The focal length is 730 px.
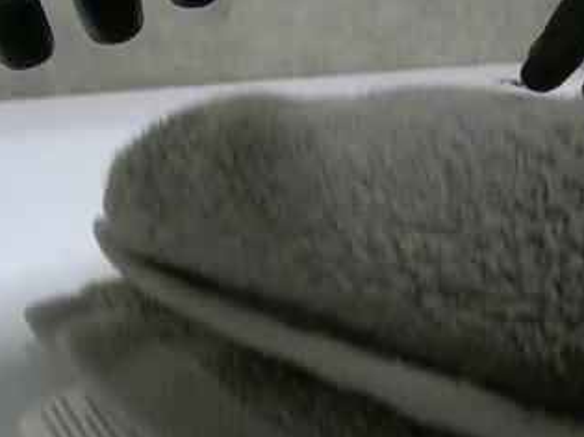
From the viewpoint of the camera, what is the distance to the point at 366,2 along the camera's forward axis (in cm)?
78.0

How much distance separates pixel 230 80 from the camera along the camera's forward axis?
72.7 centimetres

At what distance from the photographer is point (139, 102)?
626mm

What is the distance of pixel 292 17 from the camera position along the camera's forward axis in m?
0.741

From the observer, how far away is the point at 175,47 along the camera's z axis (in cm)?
68.9

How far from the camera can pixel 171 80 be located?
27.38 inches

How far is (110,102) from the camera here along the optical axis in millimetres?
631

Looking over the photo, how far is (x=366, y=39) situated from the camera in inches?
31.20

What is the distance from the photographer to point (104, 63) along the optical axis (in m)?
0.662
